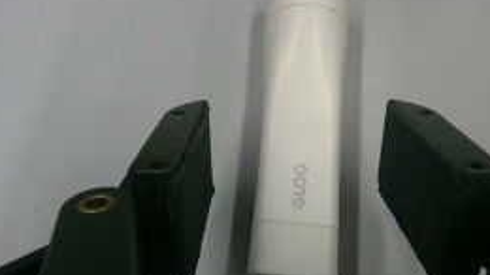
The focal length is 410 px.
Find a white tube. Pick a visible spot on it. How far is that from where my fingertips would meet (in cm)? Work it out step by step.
Where the fingertips would meet: pixel (304, 160), depth ≈ 11.2 cm
White tube: pixel (296, 211), depth ≈ 9.3 cm
Forward = object depth - fingertip depth = 9.3 - 11.2 = -1.9 cm
Right of the fingertips ≈ -0.3 cm
Down from the fingertips ≈ 1.1 cm
Distance = √(forward² + right² + down²) = √((-1.9)² + (-0.3)² + 1.1²) = 2.2 cm
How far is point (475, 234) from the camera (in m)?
0.073
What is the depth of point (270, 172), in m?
0.097
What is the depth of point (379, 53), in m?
0.133
